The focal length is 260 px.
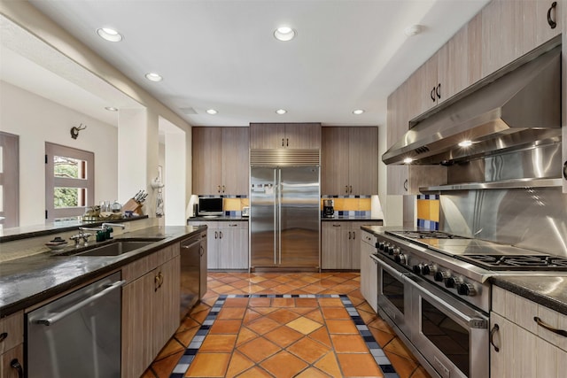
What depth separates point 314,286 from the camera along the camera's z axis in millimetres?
3676

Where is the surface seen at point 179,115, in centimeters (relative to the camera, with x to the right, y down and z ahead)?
(-159, -113, 400)

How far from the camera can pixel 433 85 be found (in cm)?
220

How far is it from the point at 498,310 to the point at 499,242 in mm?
1008

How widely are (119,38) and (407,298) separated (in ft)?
9.83

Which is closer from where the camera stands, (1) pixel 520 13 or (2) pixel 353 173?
(1) pixel 520 13

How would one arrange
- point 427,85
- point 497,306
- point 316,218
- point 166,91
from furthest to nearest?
1. point 316,218
2. point 166,91
3. point 427,85
4. point 497,306

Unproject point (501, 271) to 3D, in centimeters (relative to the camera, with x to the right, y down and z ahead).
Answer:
(106, 40, 127)

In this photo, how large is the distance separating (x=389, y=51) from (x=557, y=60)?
1.18 m

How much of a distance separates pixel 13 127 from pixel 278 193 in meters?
3.48

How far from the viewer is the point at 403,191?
2.79m

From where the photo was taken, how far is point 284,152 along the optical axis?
430cm

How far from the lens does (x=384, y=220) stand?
4.31 meters

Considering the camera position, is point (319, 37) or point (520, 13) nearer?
point (520, 13)

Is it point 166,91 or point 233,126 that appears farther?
point 233,126

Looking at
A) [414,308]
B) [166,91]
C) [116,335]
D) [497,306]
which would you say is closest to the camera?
[497,306]

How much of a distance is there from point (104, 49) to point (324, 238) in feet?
11.9

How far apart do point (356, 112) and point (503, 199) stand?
2.30 metres

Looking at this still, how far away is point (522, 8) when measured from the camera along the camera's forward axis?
1.39 m

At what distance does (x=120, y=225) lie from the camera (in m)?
2.20

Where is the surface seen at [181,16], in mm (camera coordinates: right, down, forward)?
(-695, -1173, 1772)

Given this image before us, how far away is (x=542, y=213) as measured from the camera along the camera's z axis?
1.66 m

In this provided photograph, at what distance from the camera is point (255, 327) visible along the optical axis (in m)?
2.52
